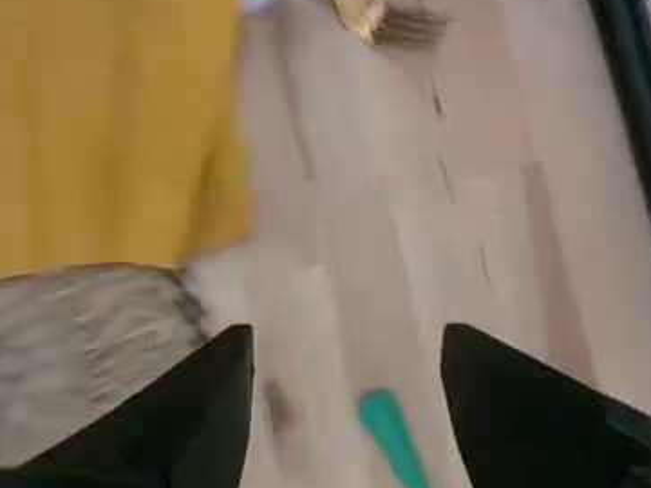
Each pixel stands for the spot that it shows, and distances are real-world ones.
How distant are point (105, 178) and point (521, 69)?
9.81 inches

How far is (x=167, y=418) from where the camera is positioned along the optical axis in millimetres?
67

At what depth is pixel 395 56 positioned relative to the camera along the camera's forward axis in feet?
1.149

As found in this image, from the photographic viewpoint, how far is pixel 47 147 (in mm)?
321

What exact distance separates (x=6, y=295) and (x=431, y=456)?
0.245m

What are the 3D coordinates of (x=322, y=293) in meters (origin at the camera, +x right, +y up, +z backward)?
(-0.002, -0.027, -0.324)

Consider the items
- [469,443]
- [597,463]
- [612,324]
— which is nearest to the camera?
[597,463]

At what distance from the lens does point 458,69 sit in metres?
0.351

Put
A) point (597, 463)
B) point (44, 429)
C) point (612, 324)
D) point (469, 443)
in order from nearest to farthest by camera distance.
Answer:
point (597, 463) < point (469, 443) < point (44, 429) < point (612, 324)

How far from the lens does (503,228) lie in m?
0.337

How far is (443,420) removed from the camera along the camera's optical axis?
31.7 centimetres

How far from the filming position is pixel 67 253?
31.3cm

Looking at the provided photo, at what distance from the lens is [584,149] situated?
0.348 m

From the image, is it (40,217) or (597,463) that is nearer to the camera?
(597,463)

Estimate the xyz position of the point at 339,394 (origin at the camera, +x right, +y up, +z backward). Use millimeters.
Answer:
(7, -81, -316)

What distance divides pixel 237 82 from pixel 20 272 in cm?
16.2

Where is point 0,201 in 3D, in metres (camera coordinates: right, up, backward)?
(-0.182, 0.024, -0.316)

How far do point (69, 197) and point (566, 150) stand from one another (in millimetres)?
284

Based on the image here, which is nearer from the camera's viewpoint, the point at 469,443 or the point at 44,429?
the point at 469,443

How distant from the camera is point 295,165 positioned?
0.335m

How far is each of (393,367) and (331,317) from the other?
4.3 centimetres

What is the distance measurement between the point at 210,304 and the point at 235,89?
0.412 ft

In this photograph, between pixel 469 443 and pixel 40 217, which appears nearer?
pixel 469 443
